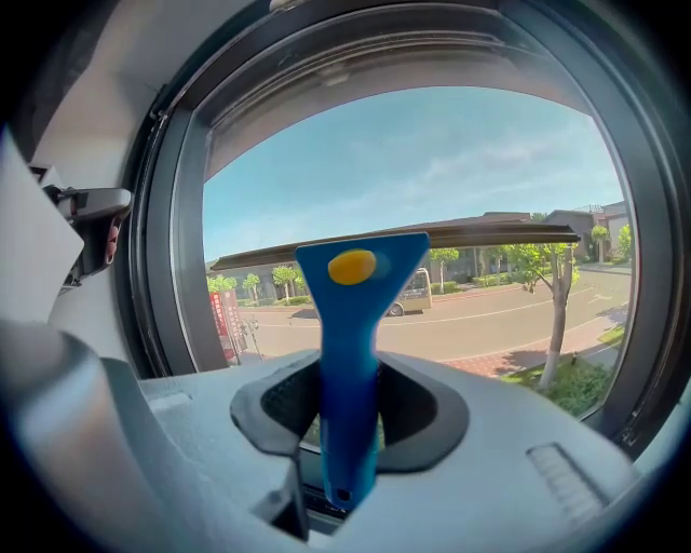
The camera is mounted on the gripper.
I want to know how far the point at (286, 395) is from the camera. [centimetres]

6.2 cm.

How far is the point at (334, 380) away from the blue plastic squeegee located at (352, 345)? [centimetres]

2.3 cm.

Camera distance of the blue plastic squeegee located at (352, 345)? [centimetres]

8.8 cm.

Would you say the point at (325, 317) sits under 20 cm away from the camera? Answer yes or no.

Yes.

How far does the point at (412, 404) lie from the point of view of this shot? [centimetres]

6.0 cm.

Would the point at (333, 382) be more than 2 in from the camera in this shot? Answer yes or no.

Yes.

